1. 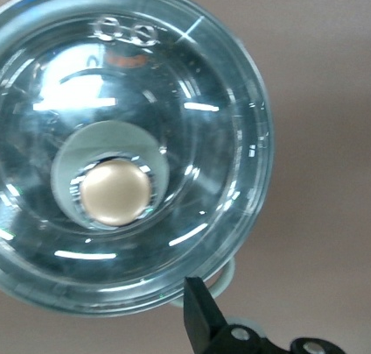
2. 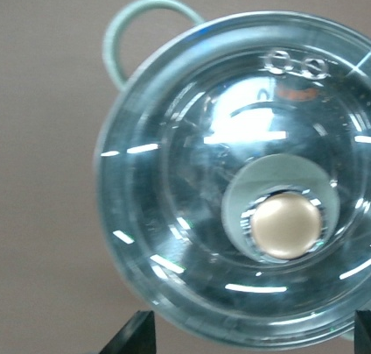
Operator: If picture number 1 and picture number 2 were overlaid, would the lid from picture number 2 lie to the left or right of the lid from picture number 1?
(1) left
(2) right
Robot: (2)
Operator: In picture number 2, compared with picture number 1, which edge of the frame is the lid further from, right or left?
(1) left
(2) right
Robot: (1)
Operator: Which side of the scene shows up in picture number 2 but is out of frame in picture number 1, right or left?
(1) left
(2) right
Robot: (1)
